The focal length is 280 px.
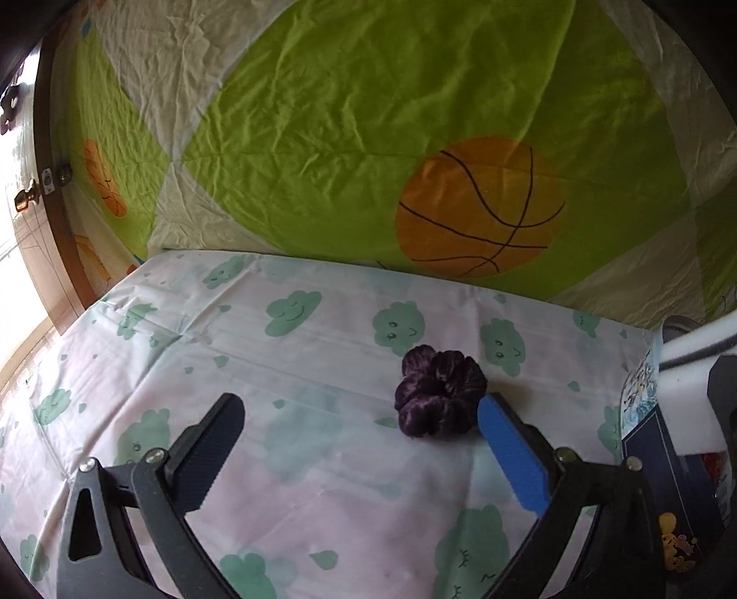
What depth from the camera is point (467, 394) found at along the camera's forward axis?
15.3 centimetres

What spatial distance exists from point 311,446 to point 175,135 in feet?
1.070

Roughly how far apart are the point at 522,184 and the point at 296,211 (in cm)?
20.2

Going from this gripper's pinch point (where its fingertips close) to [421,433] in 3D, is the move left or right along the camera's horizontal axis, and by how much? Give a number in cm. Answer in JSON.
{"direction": "right", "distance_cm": 3.5}

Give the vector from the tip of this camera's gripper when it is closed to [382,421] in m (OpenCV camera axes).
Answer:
(0.014, 0.032, 0.036)

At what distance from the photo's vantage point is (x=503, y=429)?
0.280 ft

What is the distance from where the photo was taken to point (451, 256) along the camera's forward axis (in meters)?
0.255

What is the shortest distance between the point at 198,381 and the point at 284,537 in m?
0.129

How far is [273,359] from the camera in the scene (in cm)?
20.6

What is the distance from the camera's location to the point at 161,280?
0.299 m

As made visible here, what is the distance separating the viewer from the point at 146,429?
0.476ft

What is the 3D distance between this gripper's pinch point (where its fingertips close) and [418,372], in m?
0.049

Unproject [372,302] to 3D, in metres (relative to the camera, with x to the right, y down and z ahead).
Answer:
(0.011, -0.012, 0.263)

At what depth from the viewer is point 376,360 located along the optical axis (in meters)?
0.208

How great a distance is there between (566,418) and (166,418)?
0.290 m

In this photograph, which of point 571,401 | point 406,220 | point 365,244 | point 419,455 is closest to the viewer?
point 419,455

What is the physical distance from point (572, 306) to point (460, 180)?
20.2 centimetres

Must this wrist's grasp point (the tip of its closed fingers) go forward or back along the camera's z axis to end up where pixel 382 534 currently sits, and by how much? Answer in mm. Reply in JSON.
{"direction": "back", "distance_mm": 19}

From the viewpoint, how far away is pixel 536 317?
0.244 m

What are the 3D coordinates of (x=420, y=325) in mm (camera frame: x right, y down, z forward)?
(52, 9, 239)

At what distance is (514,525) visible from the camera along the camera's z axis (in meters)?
0.106

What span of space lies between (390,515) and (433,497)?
0.025 m

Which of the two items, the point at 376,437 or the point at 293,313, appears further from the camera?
the point at 293,313

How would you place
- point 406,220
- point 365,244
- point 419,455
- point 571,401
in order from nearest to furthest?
point 419,455 < point 571,401 < point 406,220 < point 365,244

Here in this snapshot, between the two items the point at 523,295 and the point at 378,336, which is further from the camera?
the point at 523,295

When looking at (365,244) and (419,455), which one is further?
(365,244)

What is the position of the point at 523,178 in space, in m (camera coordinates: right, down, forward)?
(0.127, -0.106, 0.174)
